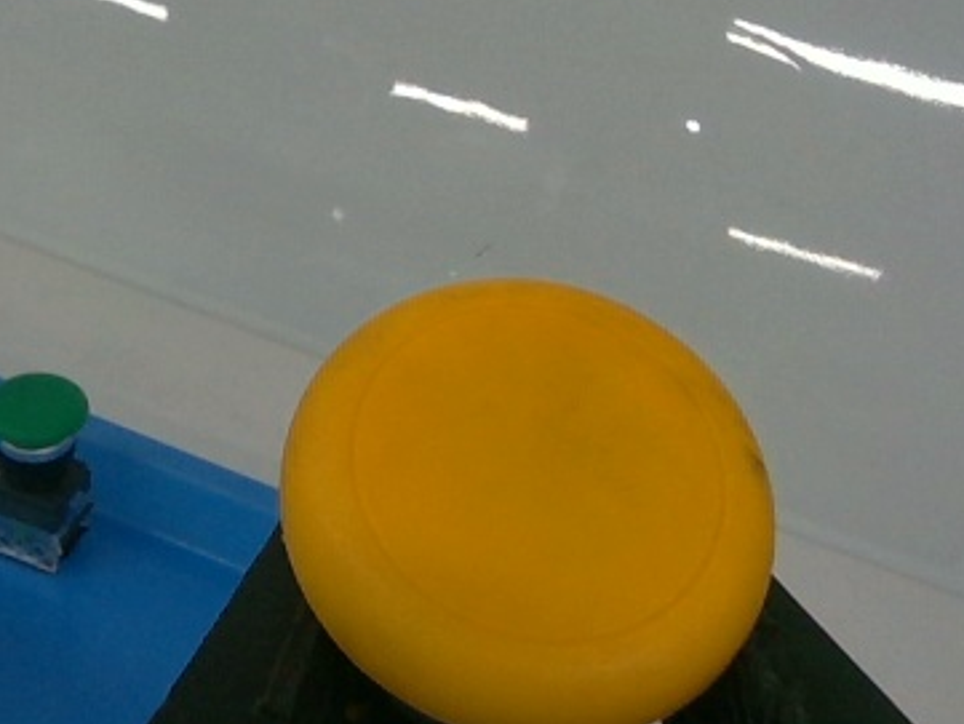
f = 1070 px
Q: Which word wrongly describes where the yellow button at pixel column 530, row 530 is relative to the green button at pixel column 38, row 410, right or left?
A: left
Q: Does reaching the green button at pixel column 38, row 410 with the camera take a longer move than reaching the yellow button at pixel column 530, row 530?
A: yes
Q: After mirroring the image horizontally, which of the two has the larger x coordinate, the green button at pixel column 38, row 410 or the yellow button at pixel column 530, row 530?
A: the green button
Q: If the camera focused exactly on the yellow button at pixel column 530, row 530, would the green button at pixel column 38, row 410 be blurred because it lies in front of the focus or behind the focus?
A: behind the focus
